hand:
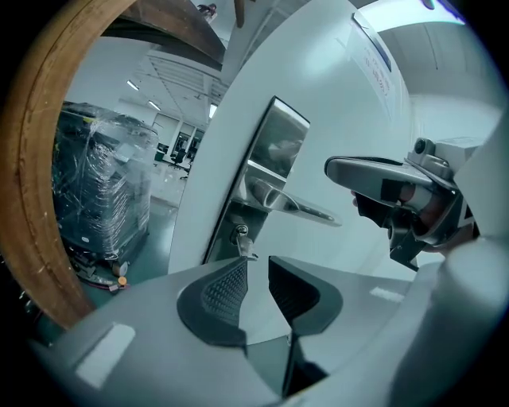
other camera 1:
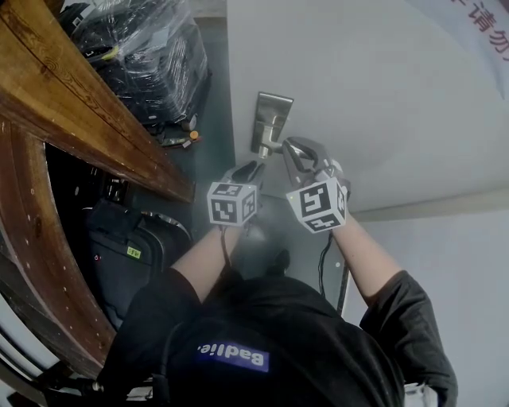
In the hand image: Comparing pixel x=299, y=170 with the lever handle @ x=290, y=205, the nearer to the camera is the lever handle @ x=290, y=205.
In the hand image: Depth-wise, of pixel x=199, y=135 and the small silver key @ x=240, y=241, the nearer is the small silver key @ x=240, y=241.
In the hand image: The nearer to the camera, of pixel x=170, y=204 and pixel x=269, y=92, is pixel x=269, y=92.
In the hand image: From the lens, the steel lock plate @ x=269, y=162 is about 15.3 cm away.
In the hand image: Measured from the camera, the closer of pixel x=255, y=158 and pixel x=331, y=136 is pixel x=255, y=158.
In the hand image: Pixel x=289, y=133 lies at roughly 14.9 cm from the camera.
